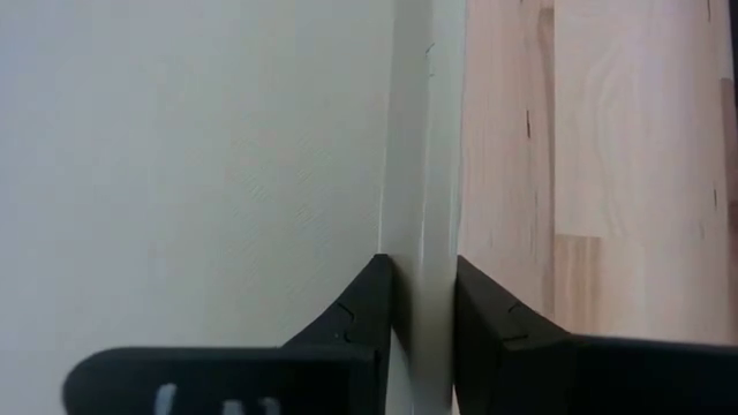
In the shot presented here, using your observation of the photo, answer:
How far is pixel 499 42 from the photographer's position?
0.171 metres

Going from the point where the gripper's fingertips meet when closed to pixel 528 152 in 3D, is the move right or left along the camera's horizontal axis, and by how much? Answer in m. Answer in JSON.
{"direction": "right", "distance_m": 0.060}

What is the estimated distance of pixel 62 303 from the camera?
137 millimetres

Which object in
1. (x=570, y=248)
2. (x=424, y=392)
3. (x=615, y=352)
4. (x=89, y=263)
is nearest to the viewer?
(x=615, y=352)

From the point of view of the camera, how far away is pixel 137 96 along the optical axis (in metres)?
0.148

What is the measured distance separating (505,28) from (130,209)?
0.178 meters

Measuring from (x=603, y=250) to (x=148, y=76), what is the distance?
0.679 feet

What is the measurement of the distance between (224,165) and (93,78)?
0.061 meters

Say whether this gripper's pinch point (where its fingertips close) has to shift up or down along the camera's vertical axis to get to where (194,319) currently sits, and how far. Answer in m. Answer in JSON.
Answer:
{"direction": "down", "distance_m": 0.023}

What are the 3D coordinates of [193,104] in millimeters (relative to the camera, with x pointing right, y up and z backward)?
(-71, 43, -150)

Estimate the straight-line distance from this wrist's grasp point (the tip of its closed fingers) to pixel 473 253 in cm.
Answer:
6.0

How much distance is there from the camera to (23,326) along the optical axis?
0.134 m

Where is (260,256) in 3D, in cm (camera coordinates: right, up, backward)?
(-4.4, -1.8, -14.7)

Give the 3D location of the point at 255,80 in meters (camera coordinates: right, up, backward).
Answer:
(-0.048, 0.054, -0.154)

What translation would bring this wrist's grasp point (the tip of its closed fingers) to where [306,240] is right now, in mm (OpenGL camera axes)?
(-36, 7, -41)

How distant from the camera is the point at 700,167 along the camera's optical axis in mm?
179

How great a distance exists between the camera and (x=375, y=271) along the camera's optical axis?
92 millimetres

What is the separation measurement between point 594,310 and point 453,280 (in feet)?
0.371

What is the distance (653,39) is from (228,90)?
0.201m

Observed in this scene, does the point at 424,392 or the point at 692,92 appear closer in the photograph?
the point at 424,392

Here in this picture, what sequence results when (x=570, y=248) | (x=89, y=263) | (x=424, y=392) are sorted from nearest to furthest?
(x=424, y=392)
(x=89, y=263)
(x=570, y=248)

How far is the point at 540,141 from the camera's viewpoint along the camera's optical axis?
16.9 centimetres

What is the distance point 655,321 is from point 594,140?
0.282 feet

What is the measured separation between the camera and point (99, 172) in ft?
0.469

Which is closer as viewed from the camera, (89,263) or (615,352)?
(615,352)

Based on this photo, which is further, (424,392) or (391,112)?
(391,112)

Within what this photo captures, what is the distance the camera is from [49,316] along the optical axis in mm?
136
